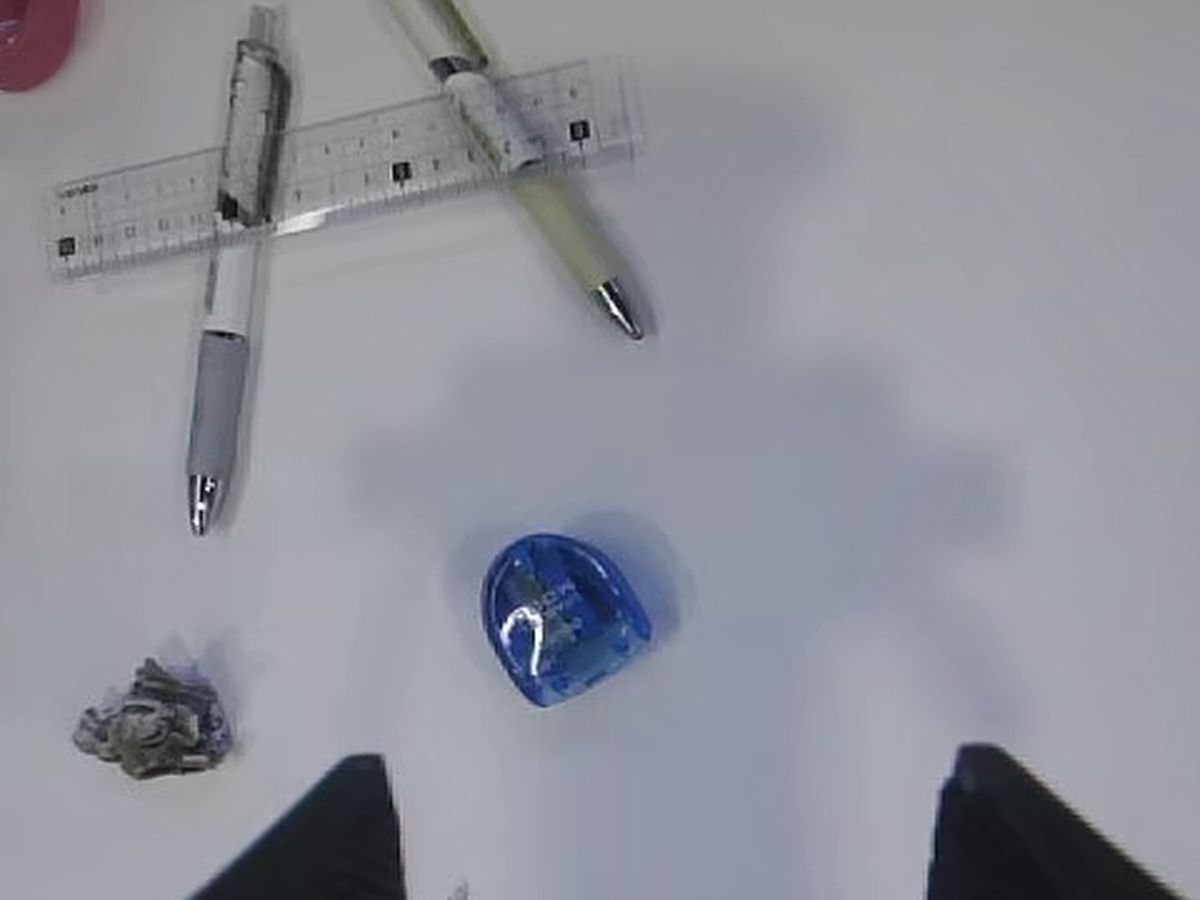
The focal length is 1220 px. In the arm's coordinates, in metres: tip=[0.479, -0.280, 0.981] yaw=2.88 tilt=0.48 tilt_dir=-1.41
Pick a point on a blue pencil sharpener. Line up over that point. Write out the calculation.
Blue pencil sharpener: pixel (561, 613)
Where the gripper would land: (799, 634)
Offset right in the image ≈ -0.058 m
Offset up in the image ≈ 0.005 m
Image right, in the arm's axes = (cos(yaw), sin(yaw)) = (cos(2.88), sin(2.88)) = (-0.966, 0.259)
Image up, in the arm's axes = (-sin(yaw), cos(yaw)) = (-0.259, -0.966)
Move = offset right × image right + offset up × image up = -0.058 × (-0.966, 0.259) + 0.005 × (-0.259, -0.966) = (0.055, -0.020) m
New position = tip + move = (0.479, -0.280) + (0.055, -0.020) = (0.534, -0.300) m
Length of the move = √(0.055² + (-0.020)²) = 0.059 m
Lined up before the move (within 0.02 m)? 0.059 ≥ 0.02, so no
